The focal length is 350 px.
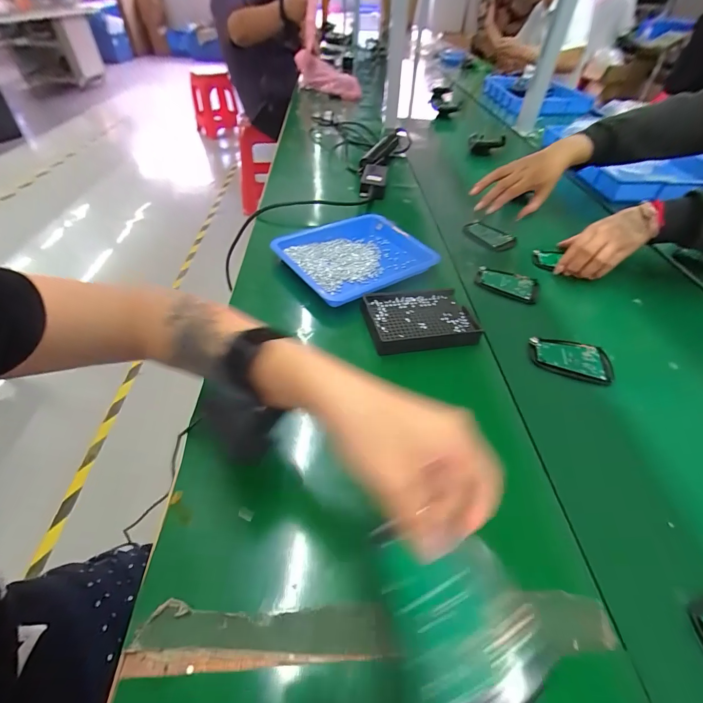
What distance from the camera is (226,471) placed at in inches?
14.59

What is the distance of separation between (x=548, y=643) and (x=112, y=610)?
0.39 metres

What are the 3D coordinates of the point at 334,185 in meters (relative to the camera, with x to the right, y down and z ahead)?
(-0.039, -0.384, 0.804)

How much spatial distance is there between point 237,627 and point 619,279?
27.46 inches

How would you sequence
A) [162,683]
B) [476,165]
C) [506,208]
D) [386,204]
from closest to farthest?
[162,683], [506,208], [386,204], [476,165]

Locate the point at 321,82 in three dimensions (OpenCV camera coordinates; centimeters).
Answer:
(-12.0, -105.8, 136.9)

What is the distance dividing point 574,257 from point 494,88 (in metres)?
1.45

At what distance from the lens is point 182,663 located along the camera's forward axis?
0.22 metres

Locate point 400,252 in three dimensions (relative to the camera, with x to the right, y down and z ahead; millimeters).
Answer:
(82, -164, 580)

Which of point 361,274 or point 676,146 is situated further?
point 676,146

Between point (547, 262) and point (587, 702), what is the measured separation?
0.58m

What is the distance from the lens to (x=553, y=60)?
1.04 metres

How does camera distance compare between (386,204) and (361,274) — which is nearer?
(361,274)

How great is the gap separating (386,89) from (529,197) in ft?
4.84

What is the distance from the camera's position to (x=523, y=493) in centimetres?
58.0

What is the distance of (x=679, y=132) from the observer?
2.168ft

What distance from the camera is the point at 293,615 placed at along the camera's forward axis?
0.24 meters

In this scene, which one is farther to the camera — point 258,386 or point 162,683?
point 162,683

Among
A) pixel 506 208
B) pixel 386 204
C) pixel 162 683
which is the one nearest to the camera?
pixel 162 683

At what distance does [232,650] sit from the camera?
0.23 m

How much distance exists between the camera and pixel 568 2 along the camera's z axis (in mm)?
948

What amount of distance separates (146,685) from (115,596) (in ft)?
0.30

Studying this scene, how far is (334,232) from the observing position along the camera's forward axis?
58.7cm
